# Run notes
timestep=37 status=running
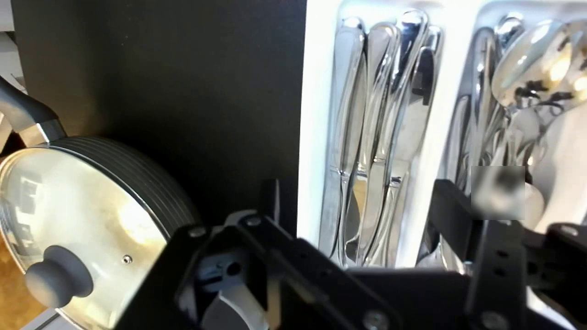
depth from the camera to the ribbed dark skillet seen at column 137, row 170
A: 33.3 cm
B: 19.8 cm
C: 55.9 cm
A
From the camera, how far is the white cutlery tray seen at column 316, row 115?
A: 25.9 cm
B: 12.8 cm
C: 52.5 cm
A
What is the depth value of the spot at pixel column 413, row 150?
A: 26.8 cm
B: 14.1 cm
A
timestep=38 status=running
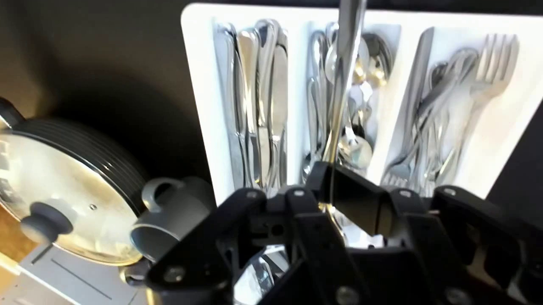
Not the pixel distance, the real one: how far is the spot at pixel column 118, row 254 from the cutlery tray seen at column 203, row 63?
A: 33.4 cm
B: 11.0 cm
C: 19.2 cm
A
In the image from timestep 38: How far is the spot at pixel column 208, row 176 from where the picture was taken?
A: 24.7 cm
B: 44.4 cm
B
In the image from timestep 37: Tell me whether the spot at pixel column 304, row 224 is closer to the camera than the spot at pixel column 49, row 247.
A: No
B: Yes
B
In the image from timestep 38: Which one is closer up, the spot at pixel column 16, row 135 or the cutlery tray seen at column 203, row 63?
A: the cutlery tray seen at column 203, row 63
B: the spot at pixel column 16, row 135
A
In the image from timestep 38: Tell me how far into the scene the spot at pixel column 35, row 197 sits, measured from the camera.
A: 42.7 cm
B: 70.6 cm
A
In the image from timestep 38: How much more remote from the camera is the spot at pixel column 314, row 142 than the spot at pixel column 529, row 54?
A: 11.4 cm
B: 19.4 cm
A
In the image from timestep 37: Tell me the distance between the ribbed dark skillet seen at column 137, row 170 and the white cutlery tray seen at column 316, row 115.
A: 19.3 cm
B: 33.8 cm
A
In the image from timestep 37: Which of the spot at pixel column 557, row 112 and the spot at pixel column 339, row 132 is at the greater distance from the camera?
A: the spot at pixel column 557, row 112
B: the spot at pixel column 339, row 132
B
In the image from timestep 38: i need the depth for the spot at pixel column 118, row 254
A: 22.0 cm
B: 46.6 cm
B
